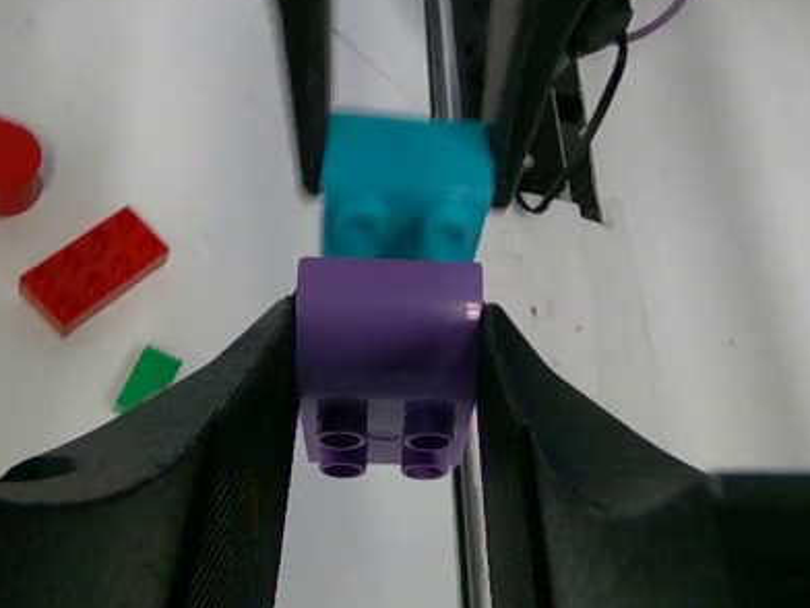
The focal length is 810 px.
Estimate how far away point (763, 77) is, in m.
0.72
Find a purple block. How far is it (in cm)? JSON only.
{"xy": [385, 325], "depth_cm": 13.2}
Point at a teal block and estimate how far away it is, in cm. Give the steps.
Pixel: (408, 180)
Opposite edges: (322, 184), (492, 191)
Span in pixels = √((492 - 322)² + (191 - 184)²) = 170 px
Actual span ≈ 3.1 cm
Distance from the camera = focal length · actual span / span in pixels = 810 · 3.1 / 170 = 14.8 cm
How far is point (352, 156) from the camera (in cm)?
14.9
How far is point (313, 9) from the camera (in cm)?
13.5
